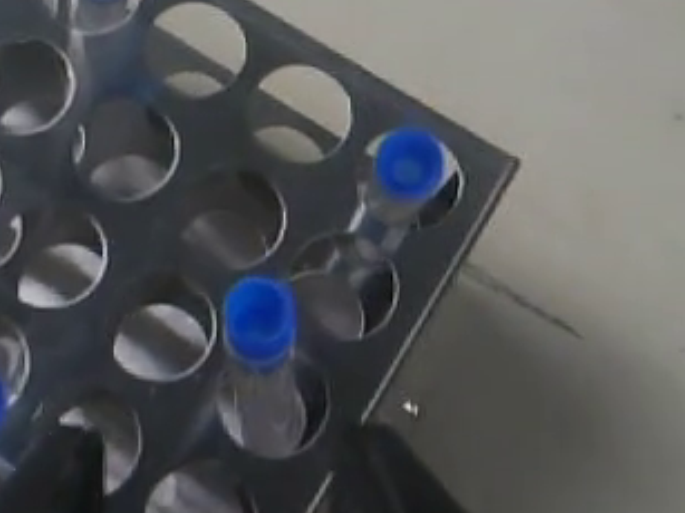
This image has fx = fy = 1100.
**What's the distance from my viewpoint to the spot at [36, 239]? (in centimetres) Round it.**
21 cm.

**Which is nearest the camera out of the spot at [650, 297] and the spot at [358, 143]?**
The spot at [358, 143].

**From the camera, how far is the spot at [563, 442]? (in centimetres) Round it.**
31 cm.

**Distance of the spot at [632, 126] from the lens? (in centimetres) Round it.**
33 cm.

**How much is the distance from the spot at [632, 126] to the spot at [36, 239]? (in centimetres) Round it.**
19 cm.

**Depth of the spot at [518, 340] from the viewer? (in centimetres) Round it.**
31 cm.

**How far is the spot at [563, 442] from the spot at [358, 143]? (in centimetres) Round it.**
12 cm.

